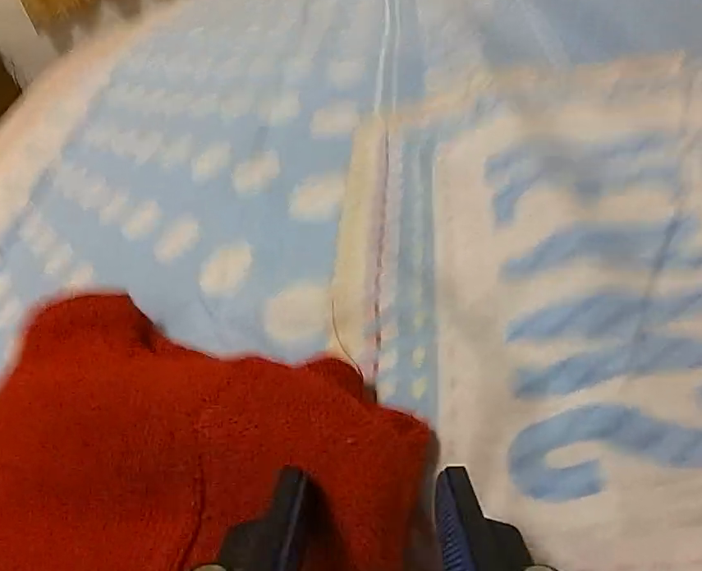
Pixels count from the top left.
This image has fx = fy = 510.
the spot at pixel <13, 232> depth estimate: 0.416 m
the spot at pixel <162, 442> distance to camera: 0.138 m
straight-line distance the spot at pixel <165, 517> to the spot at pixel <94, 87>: 0.718 m
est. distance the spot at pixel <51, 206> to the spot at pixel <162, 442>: 0.377 m
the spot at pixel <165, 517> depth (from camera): 0.122 m
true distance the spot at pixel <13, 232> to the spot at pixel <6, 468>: 0.351 m
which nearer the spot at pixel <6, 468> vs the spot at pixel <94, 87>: the spot at pixel <6, 468>
